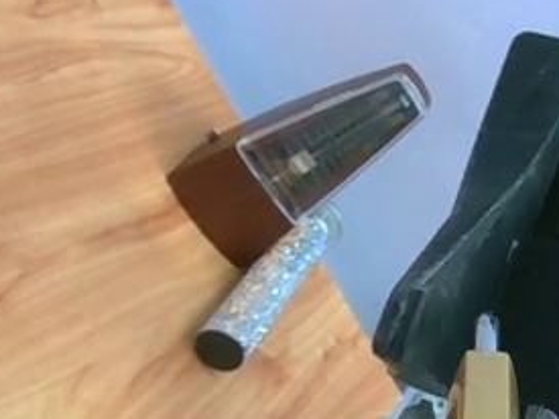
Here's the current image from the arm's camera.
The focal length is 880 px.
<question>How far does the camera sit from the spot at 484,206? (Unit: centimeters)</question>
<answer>18.8 cm</answer>
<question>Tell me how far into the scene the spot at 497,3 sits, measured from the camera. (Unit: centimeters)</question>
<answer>79.2 cm</answer>
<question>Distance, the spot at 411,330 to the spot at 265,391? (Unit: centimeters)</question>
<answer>56.1 cm</answer>
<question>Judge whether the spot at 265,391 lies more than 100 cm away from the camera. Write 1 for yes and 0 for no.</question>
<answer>0</answer>
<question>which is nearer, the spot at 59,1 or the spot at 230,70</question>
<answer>the spot at 59,1</answer>
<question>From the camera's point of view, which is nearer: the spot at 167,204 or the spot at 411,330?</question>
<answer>the spot at 411,330</answer>
